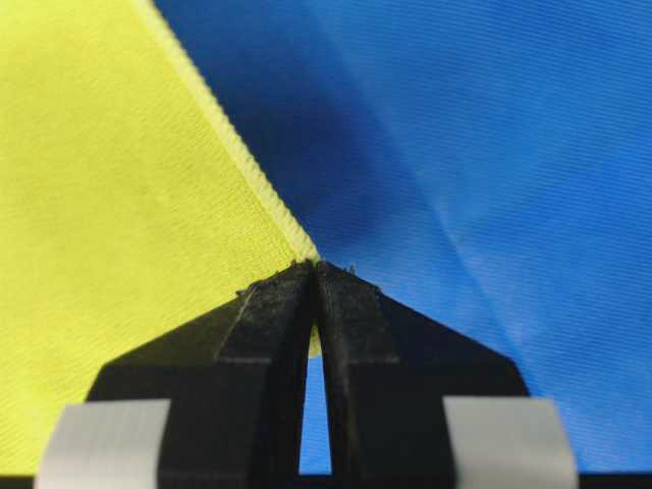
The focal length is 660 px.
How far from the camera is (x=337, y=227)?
0.676ft

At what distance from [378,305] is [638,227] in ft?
0.452

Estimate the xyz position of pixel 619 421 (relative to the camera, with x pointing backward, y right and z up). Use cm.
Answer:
(-21.4, 9.6, -5.4)

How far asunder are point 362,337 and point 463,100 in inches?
5.24

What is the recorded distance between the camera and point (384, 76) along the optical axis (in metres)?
0.204

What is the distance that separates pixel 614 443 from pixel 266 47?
16.8cm

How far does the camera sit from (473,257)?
20.9cm

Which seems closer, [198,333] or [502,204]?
[198,333]

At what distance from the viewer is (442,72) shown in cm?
20.5

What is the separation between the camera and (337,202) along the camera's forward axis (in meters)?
0.205

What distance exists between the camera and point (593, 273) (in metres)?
0.212

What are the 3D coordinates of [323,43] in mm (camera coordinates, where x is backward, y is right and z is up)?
(-203, 0, 65)

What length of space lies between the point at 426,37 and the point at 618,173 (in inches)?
2.96

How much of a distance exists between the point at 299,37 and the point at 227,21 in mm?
22

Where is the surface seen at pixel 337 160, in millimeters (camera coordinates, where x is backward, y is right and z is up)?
(-205, 5, 29)

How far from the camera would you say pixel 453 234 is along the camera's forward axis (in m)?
0.208

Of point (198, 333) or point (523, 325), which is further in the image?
point (523, 325)

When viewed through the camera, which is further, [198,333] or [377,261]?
[377,261]

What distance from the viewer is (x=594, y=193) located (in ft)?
0.691

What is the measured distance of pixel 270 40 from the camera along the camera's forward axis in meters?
0.202
